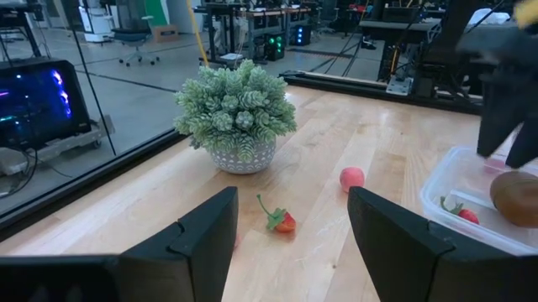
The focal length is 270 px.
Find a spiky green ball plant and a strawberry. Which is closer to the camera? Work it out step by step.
Spiky green ball plant: at (239, 112), depth ≈ 30.5 cm
Strawberry: at (281, 221), depth ≈ 27.8 cm
Depths: 27.8 < 30.5
Answer: strawberry
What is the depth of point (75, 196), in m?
0.321
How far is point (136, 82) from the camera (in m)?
3.347
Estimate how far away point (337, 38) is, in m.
4.631
